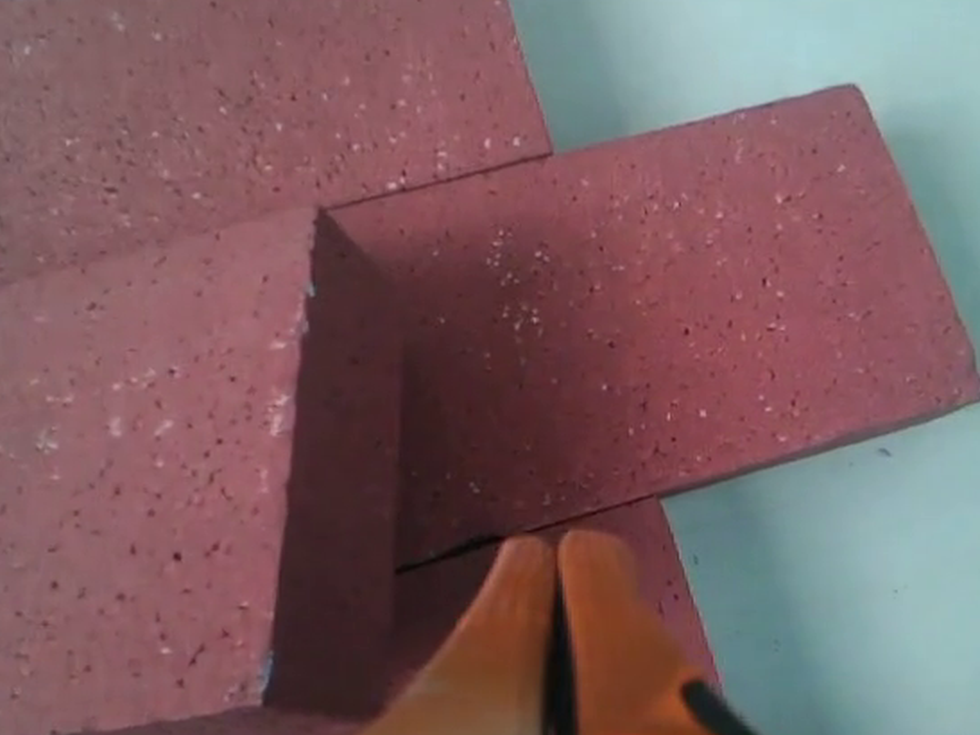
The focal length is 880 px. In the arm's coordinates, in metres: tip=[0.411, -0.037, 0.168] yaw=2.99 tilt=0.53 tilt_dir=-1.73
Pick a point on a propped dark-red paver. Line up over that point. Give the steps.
Propped dark-red paver: pixel (163, 488)
Going straight down, the gripper lands at: (550, 555)
Gap right in the picture ≈ -0.083 m
Gap up in the picture ≈ 0.017 m
Picture right, in the arm's axes = (cos(yaw), sin(yaw)) = (cos(2.99), sin(2.99)) = (-0.989, 0.151)
Picture up, in the arm's axes = (-sin(yaw), cos(yaw)) = (-0.151, -0.989)
Move = gap right × picture right + gap up × picture up = -0.083 × (-0.989, 0.151) + 0.017 × (-0.151, -0.989) = (0.080, -0.029) m
Target = tip + move = (0.411, -0.037) + (0.080, -0.029) = (0.491, -0.066) m
Length of the move = √(0.080² + (-0.029)²) = 0.085 m
Lined up before the move (within 0.02 m)? 0.085 ≥ 0.02, so no
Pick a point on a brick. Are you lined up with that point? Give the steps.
Brick: pixel (661, 312)
Going straight down, the gripper lands at: (550, 555)
Gap right in the picture ≈ 0.034 m
Gap up in the picture ≈ 0.077 m
Picture right, in the arm's axes = (cos(yaw), sin(yaw)) = (cos(2.99), sin(2.99)) = (-0.989, 0.151)
Picture up, in the arm's axes = (-sin(yaw), cos(yaw)) = (-0.151, -0.989)
Move = gap right × picture right + gap up × picture up = 0.034 × (-0.989, 0.151) + 0.077 × (-0.151, -0.989) = (-0.045, -0.071) m
Target = tip + move = (0.411, -0.037) + (-0.045, -0.071) = (0.366, -0.108) m
Length of the move = √((-0.045)² + (-0.071)²) = 0.084 m
Lined up (within 0.02 m)? 0.084 ≥ 0.02, so no
